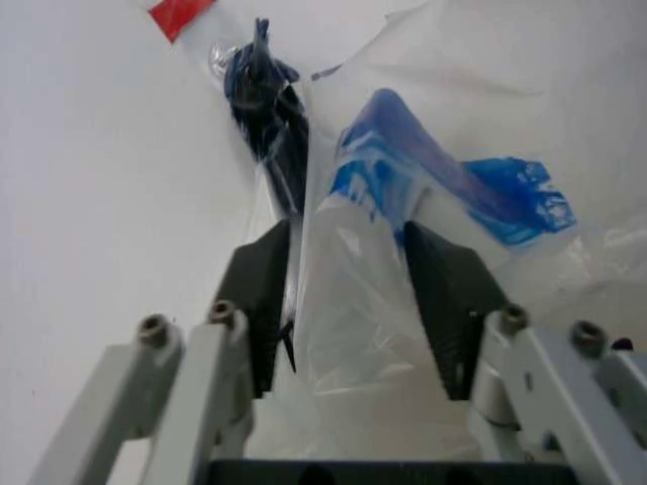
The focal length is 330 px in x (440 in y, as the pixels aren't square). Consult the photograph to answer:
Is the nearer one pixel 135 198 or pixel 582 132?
pixel 135 198

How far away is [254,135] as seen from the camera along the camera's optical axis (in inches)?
9.23

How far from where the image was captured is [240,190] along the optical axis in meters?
0.25

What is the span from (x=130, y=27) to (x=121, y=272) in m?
0.14

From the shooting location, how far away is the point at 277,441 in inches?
8.58

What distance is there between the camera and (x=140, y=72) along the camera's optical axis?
0.24 meters

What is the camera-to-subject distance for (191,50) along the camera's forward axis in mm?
252

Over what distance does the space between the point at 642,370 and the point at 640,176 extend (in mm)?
410

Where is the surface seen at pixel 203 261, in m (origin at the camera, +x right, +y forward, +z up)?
(-0.086, 0.241, -0.009)

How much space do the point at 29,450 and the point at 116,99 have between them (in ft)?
0.60

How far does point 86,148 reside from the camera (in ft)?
0.75

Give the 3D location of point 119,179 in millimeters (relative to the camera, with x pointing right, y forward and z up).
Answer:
(-144, 232, 35)

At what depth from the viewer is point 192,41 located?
0.25 meters

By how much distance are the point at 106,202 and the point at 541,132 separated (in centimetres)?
39.5

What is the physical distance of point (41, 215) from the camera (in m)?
0.22
